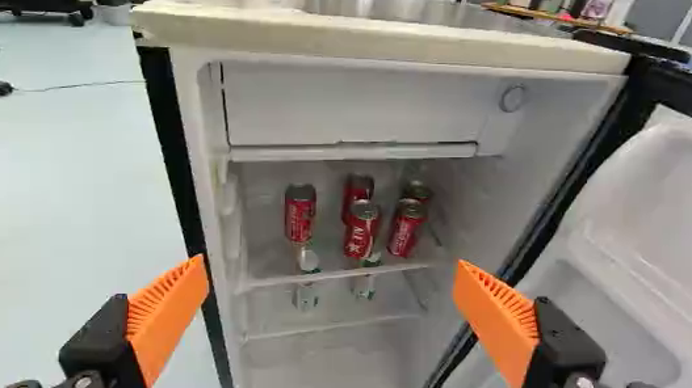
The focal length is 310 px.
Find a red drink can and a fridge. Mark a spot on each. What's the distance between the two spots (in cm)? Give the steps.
Red drink can: pixel (300, 197), depth ≈ 54.6 cm
Fridge: pixel (579, 164), depth ≈ 36.4 cm
Gap in the image plane ≈ 35.0 cm
Depth gap = 54.6 − 36.4 = 18.2 cm
Distance = √(gap in the image plane² + depth gap²) = √(35.0² + 18.2²) = 39.4 cm
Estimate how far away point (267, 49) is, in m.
0.227
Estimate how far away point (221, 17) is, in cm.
20.9
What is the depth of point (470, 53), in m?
0.262
